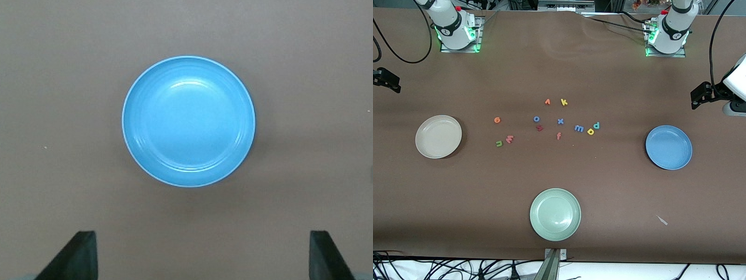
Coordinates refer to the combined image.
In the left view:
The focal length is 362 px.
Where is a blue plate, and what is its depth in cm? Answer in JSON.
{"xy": [188, 121], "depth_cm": 55.3}
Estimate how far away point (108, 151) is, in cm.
56.4
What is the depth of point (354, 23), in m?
0.55
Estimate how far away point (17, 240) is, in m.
0.58
